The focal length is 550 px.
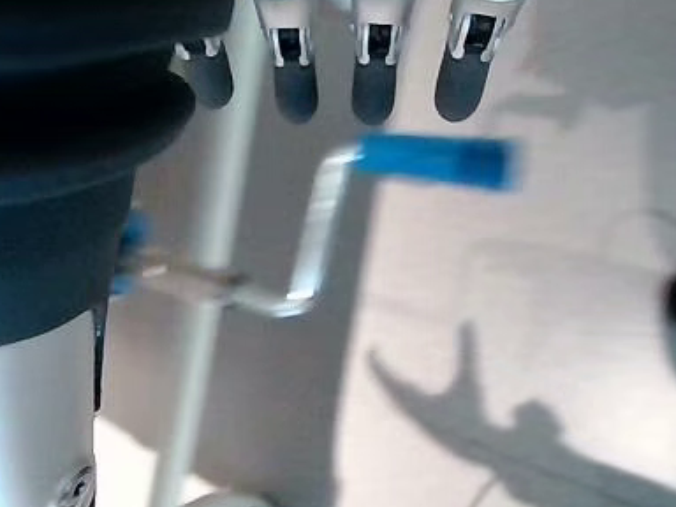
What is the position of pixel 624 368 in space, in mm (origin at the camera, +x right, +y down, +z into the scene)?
(281, 113, 568)

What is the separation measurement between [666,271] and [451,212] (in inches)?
8.66

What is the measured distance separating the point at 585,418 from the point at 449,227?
24.1 centimetres

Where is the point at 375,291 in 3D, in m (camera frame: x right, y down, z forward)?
(0.047, 0.047, 0.703)

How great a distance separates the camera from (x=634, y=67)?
1.855 ft

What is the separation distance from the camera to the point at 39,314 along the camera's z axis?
9.3 cm

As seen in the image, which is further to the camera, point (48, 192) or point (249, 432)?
point (249, 432)

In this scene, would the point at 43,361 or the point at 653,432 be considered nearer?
the point at 43,361

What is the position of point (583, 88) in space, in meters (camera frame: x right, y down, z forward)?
(0.254, -0.172, 0.588)

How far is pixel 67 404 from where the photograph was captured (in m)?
0.109

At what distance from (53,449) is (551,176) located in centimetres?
58.3

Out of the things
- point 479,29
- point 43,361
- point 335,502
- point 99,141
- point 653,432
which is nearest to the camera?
point 99,141

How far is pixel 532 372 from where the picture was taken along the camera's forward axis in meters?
0.609

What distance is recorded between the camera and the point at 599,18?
580 millimetres

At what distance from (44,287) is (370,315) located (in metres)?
0.628

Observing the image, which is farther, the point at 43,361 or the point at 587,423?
the point at 587,423

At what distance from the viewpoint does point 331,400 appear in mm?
730

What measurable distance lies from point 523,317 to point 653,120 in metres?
0.234

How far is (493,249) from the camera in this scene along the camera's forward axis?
0.633 metres

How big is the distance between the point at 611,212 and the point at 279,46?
1.651ft

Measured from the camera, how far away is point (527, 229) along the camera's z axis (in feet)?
2.017

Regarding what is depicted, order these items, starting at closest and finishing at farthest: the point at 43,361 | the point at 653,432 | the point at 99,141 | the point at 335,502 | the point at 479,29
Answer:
the point at 99,141 → the point at 43,361 → the point at 479,29 → the point at 653,432 → the point at 335,502

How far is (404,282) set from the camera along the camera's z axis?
2.248 ft
